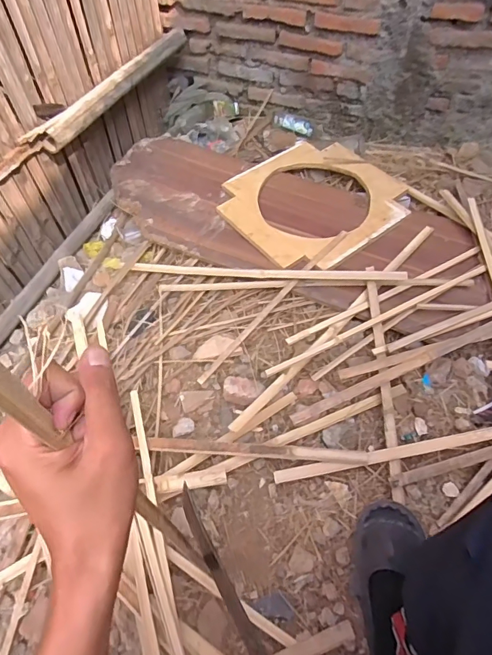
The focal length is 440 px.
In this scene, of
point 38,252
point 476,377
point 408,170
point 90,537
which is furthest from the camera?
point 408,170

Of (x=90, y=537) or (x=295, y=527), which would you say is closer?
(x=90, y=537)

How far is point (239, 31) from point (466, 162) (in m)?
0.851

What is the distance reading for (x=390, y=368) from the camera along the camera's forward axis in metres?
0.982

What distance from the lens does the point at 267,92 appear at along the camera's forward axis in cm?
153.8

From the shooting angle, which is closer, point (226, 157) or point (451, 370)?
point (451, 370)

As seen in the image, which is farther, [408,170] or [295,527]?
[408,170]

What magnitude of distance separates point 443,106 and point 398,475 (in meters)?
1.171

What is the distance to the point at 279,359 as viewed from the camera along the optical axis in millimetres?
1100

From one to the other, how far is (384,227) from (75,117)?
0.847 m

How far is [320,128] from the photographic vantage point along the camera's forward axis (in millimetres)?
1546

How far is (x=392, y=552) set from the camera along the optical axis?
0.748 m

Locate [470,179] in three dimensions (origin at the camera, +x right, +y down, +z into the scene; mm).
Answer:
(682, -450, 1339)

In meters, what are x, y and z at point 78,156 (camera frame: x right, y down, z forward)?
(-0.469, -0.480, 1.239)

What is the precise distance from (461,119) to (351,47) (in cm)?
42.0

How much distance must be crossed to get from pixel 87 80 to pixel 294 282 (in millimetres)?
785

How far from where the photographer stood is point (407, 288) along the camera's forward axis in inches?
42.80

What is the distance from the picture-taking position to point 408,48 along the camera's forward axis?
4.253 feet

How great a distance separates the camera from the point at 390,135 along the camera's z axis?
1.486 metres

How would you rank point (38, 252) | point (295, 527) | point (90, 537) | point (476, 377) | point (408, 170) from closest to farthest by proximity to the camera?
point (90, 537), point (295, 527), point (476, 377), point (38, 252), point (408, 170)

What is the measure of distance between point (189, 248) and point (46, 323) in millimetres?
417

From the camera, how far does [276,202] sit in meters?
1.273

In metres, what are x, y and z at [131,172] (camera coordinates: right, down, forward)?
(-0.349, -0.473, 1.350)
